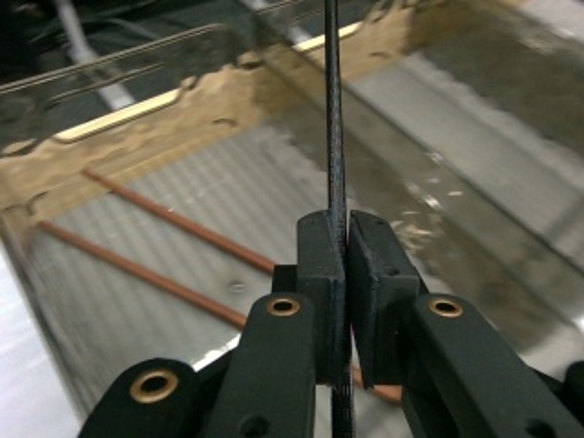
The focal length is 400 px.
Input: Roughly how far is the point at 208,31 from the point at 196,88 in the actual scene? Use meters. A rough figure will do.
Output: approx. 0.04 m
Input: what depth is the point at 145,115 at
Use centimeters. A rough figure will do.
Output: approx. 27 cm
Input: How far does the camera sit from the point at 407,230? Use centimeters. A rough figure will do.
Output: approx. 20 cm
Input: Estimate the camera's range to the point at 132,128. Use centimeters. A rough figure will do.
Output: approx. 27 cm
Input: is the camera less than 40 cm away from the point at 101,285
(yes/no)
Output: yes
